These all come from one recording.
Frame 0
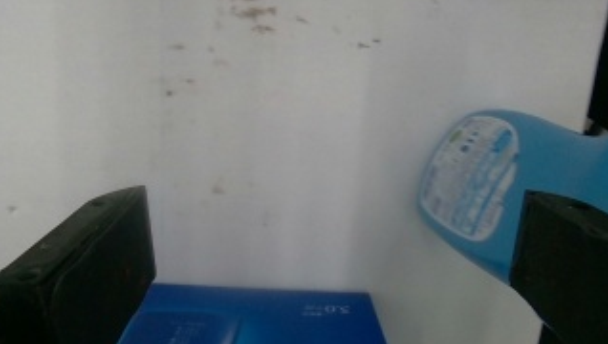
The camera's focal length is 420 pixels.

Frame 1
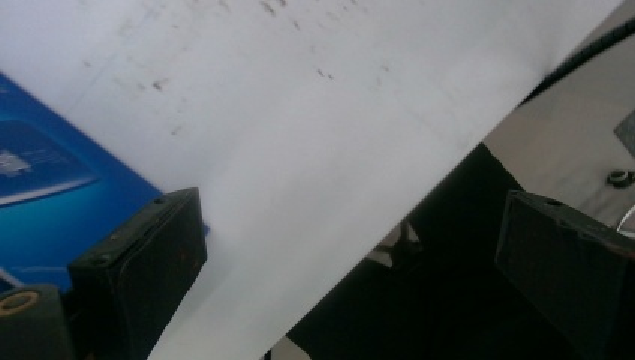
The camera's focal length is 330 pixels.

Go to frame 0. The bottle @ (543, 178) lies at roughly 19 centimeters from the camera.
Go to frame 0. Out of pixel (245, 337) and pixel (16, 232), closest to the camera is pixel (245, 337).
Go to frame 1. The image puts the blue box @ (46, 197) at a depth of 19 centimeters.
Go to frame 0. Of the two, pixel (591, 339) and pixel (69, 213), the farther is pixel (69, 213).
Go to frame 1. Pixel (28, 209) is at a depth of 17 centimeters.
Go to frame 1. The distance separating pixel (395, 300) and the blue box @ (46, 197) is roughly 45 centimeters.
